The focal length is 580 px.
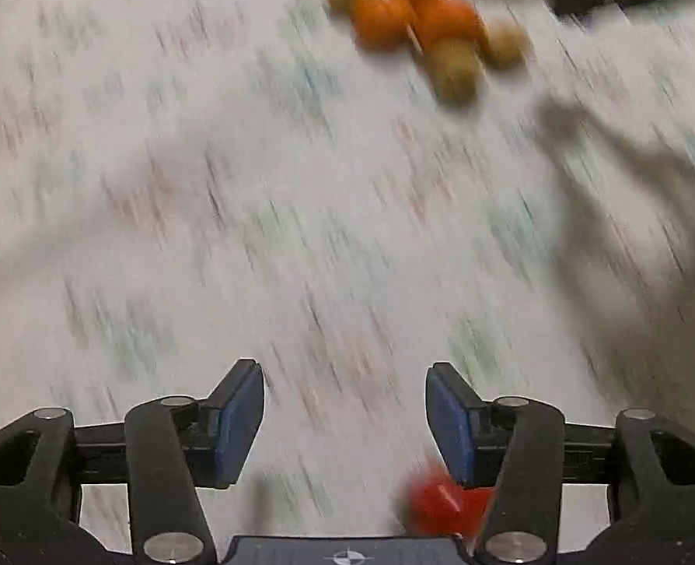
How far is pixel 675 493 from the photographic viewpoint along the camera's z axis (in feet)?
0.222

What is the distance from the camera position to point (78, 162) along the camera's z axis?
0.849 feet

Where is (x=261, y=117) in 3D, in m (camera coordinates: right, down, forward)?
(-0.042, -0.079, 0.271)

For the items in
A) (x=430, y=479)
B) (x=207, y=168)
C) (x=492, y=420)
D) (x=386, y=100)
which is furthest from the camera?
(x=386, y=100)

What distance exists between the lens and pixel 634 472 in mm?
76

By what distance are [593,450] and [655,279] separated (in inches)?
7.35

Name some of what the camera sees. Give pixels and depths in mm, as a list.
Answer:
- red tomato [440, 501]: 198 mm

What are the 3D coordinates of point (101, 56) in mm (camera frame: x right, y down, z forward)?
(-139, -125, 289)

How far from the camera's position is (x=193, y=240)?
0.246m

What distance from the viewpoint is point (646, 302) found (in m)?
0.244

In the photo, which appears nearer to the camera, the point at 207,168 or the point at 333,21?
the point at 207,168

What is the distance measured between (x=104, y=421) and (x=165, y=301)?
0.056 metres

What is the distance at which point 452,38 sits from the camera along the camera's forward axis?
0.275 metres

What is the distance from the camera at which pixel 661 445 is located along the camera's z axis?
0.087 meters

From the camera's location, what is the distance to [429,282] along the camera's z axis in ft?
0.804

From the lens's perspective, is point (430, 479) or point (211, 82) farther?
point (211, 82)

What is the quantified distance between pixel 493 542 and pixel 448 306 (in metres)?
0.180

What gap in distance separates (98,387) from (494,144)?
21.4cm
